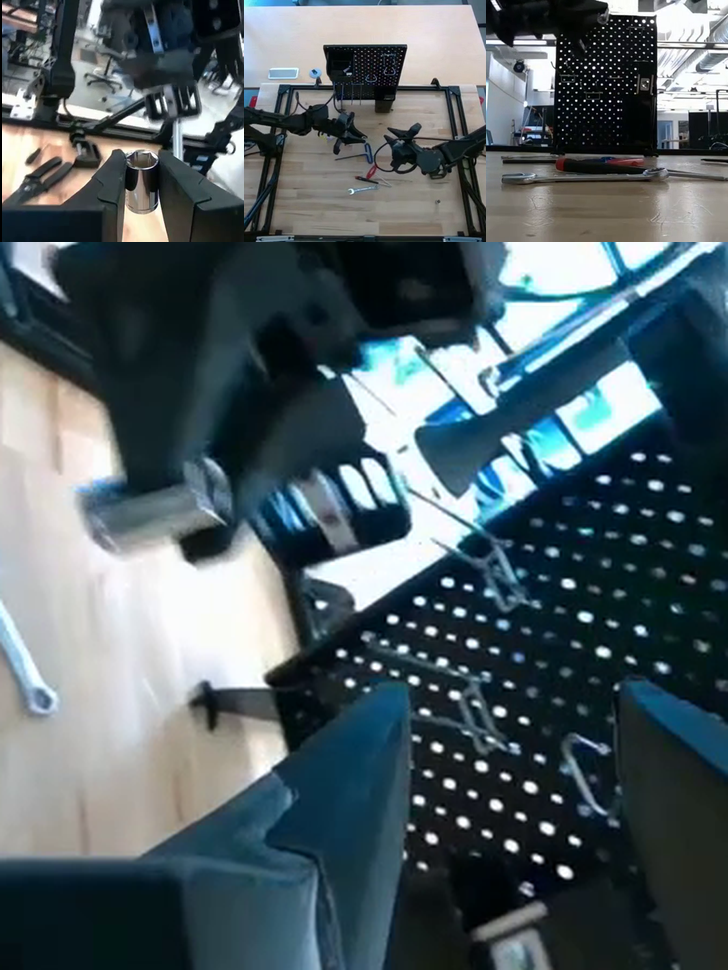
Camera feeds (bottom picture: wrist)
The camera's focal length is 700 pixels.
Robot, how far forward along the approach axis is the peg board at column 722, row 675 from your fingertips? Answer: I'd say 0.24 m.
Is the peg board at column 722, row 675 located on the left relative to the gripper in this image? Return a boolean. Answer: false
